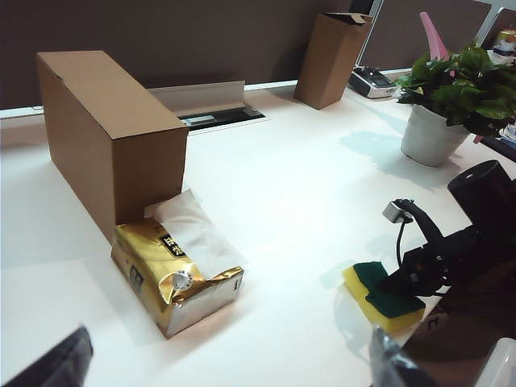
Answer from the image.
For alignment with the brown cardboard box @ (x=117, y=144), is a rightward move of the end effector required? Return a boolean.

false

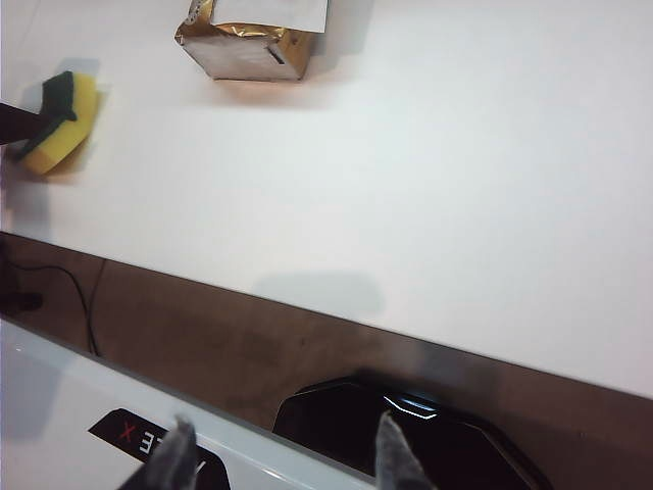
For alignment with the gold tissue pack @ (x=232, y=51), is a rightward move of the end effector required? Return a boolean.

false

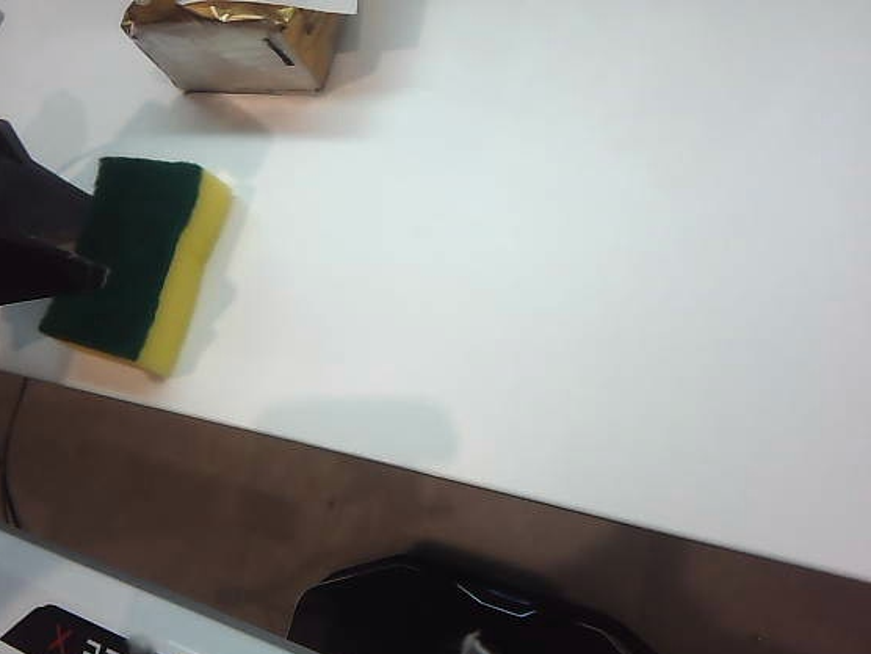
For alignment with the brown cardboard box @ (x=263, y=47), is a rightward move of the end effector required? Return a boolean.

false

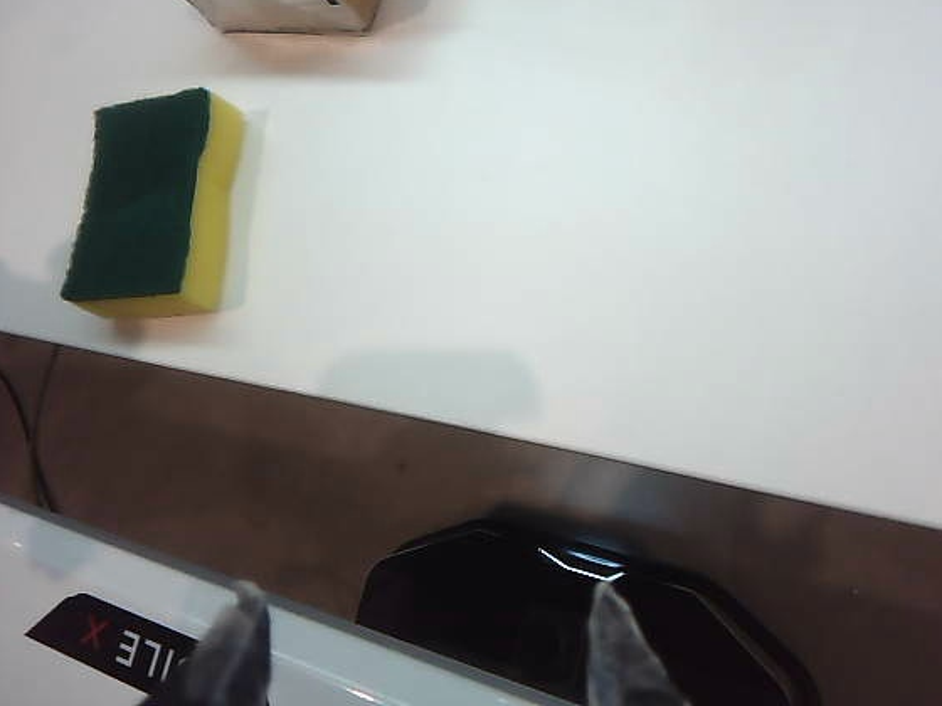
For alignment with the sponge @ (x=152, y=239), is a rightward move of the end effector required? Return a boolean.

false

